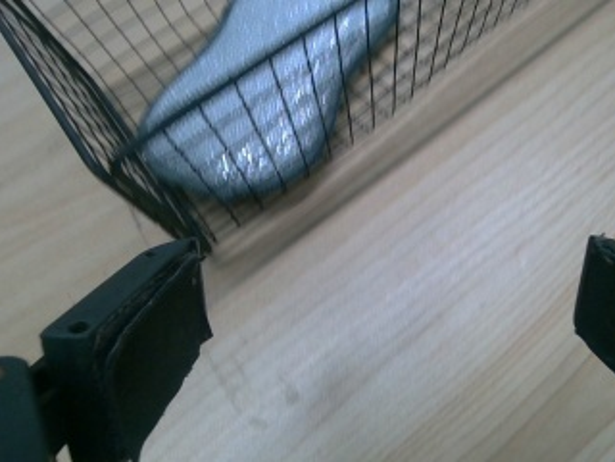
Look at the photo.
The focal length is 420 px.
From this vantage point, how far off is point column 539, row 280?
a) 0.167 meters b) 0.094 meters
a) 0.167 meters
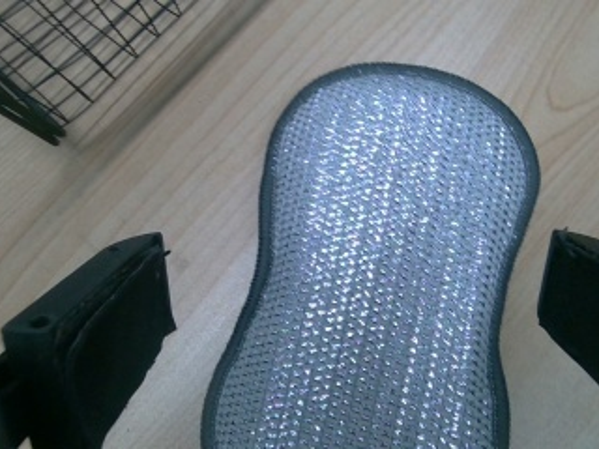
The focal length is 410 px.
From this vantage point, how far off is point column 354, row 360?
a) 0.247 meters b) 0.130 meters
b) 0.130 meters
